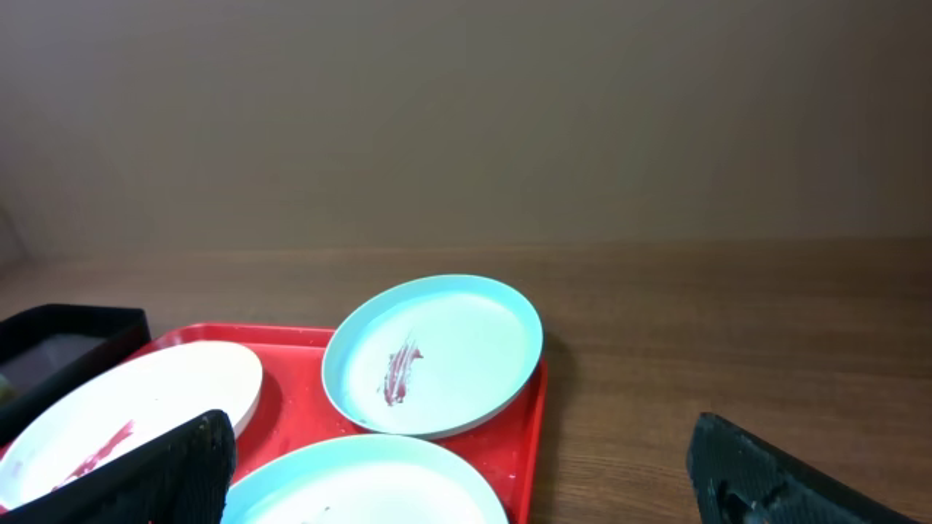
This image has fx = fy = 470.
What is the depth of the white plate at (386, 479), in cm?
28.9
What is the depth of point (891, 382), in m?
0.325
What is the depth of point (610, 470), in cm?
29.0
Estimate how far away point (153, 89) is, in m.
0.623
